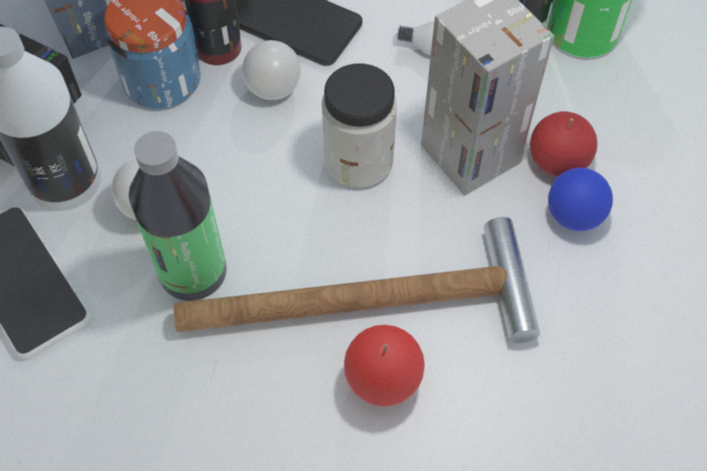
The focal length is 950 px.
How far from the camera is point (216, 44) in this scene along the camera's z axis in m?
0.937

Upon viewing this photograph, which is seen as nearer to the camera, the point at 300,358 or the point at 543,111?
the point at 300,358

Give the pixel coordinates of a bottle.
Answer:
(177,219)

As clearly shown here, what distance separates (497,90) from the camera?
76.4 cm

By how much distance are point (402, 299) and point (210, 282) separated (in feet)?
0.542

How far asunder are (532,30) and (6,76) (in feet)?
1.352

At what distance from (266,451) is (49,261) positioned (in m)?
0.261

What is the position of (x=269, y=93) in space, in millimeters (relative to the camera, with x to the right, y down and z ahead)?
(-81, -135, 911)

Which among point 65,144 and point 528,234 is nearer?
point 65,144

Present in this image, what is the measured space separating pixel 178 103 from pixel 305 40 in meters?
0.146

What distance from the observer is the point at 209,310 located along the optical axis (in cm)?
79.9

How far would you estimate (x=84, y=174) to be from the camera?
856 millimetres

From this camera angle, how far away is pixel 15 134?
0.775 metres

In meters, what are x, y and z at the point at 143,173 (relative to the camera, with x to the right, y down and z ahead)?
(-0.153, -0.046, 0.699)

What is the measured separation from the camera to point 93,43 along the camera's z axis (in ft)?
3.165

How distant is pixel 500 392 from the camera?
2.592 feet

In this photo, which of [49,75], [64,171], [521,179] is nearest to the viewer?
[49,75]

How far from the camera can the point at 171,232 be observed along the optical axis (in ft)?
2.392
